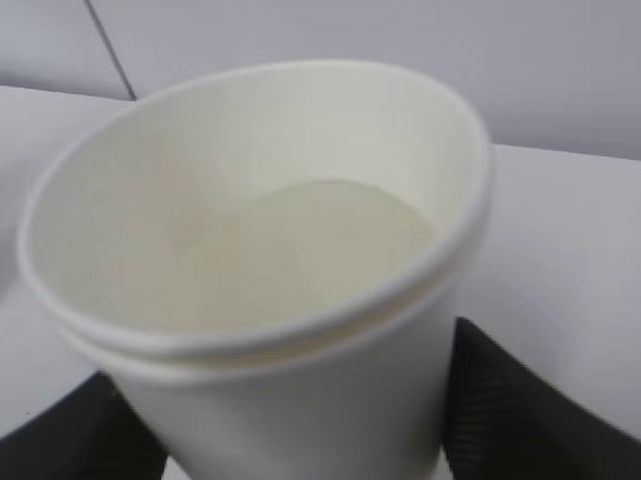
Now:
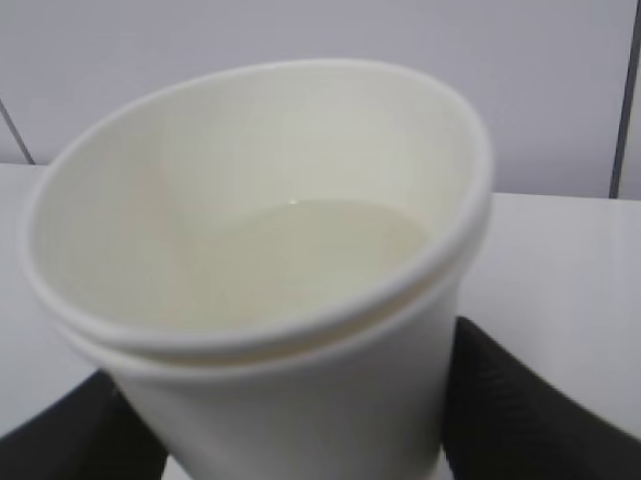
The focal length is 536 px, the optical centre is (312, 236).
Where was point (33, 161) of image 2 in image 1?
[133, 97]
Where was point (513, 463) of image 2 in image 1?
on the gripper
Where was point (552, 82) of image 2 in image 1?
out of view
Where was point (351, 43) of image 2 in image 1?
out of view
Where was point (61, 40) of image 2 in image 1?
out of view
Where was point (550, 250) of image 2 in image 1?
out of view
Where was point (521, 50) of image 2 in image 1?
out of view
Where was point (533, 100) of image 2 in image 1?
out of view
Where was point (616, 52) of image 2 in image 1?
out of view
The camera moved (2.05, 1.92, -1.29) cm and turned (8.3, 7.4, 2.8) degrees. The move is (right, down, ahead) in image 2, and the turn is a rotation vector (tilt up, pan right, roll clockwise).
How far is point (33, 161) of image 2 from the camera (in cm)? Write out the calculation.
In image 1: (133, 97)
Lens distortion: small
Corrected for the turn = (133, 97) rotated by (-8.3, -7.4, -2.8) degrees = (53, 183)
Disparity in y = 183 - 161 = 22 px
Pixels from centre = 183 - 236 = -53 px
Depth = (focal length * move down - pixels from centre * move ahead) / disparity = (536 * 1.92 - (-53) * (-1.29)) / 22 = (1029.12 - 68.37) / 22 = 960.75 / 22 = 43.7 cm
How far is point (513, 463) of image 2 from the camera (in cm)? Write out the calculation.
In image 1: it moves with the camera, so can't triangulate
Estimated depth ~ 8.7 cm
